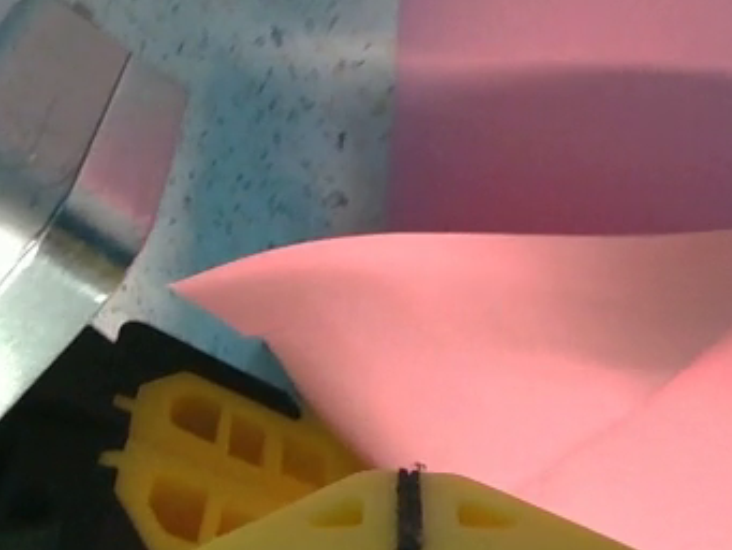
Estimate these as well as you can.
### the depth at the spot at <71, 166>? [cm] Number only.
8.7

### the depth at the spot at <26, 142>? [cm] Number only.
8.5

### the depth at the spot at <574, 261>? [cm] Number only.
13.3

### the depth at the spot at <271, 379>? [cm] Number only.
19.4

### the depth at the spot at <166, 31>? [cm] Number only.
20.7

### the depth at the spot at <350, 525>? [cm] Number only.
8.2

